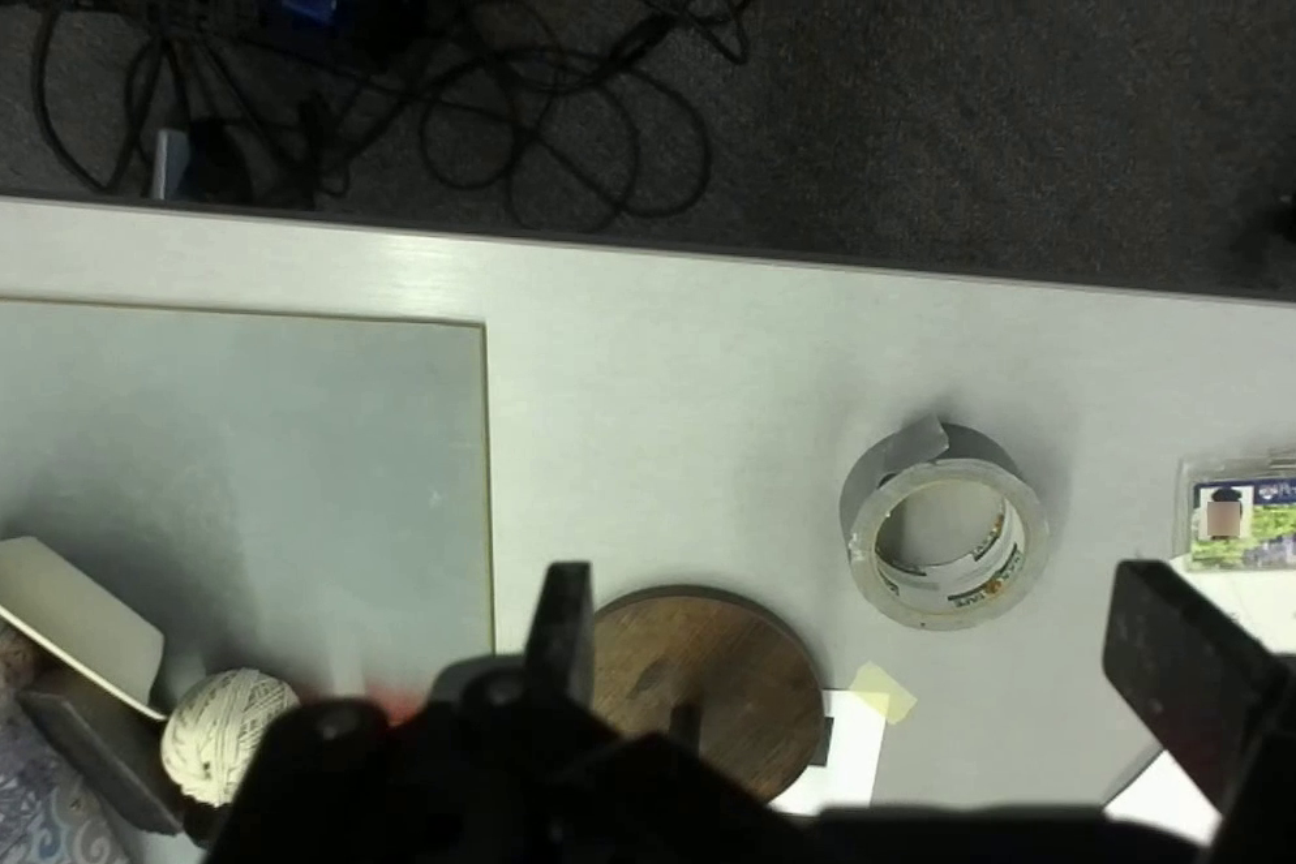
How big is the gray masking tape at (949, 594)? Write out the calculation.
Actual size: about 10.9 cm
Edge pixels: (904, 430), (978, 622)
Size in the image = sqrt((978 - 904)^2 + (622 - 430)^2) = 206 px
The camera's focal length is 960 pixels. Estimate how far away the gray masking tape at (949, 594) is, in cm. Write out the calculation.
Depth = focal length * actual size / size in the image = 960 * 10.9 / 206 = 50.8 cm
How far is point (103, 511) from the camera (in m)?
0.582
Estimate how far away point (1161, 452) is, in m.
0.515
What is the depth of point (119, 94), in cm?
127.3
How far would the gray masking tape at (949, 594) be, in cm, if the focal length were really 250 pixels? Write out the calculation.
Depth = focal length * actual size / size in the image = 250 * 10.9 / 206 = 13.2 cm
